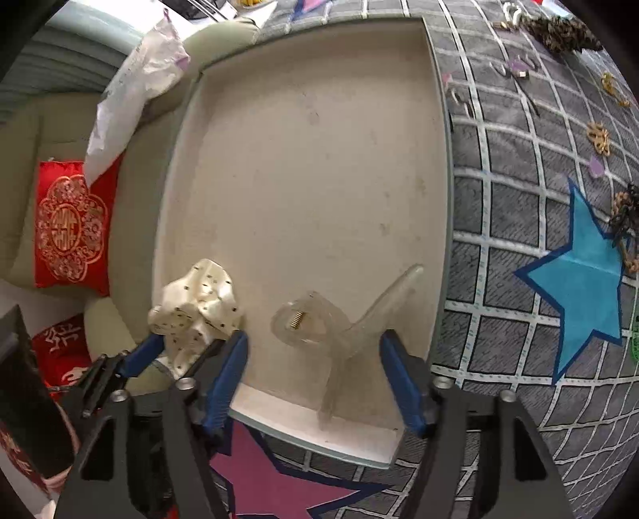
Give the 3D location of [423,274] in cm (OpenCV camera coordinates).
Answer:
(6.1, 0.1, 12.5)

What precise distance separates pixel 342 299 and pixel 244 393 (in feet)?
0.346

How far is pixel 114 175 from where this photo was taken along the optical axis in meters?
0.456

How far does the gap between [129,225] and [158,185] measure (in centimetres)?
13.7

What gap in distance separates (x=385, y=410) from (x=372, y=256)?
98 mm

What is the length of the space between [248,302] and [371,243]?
0.304ft

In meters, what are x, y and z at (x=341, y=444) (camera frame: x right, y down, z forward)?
(0.017, 0.103, 0.121)

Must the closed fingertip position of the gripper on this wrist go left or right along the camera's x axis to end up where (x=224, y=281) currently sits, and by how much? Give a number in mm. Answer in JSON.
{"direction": "left", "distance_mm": 62}

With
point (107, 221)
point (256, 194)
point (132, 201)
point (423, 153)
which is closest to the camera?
point (423, 153)

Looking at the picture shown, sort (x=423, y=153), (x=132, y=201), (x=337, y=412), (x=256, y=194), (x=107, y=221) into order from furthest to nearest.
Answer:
(x=107, y=221)
(x=132, y=201)
(x=256, y=194)
(x=337, y=412)
(x=423, y=153)

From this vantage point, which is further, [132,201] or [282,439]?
[132,201]

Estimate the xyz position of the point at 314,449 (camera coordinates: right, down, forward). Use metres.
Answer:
(0.001, 0.104, 0.118)

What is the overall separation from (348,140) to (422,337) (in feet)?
0.421

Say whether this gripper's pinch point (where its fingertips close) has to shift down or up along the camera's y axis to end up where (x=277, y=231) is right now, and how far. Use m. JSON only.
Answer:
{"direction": "up", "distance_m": 0.064}

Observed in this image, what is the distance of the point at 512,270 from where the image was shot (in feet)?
0.353

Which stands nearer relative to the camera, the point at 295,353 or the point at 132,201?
the point at 295,353

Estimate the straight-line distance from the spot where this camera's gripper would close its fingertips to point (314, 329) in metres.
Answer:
0.007

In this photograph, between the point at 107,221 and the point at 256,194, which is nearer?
the point at 256,194

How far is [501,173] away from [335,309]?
0.135 metres

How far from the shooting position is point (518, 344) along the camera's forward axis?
0.105 metres

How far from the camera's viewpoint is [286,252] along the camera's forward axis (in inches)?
6.18

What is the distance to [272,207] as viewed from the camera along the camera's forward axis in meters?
0.162

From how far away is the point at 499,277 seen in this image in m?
0.111

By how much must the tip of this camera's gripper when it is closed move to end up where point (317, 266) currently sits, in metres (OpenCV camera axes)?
(0.002, -0.040, 0.020)

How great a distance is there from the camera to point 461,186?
0.389 feet

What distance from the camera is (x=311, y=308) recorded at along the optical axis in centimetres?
13.3

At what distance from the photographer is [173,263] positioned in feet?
0.639
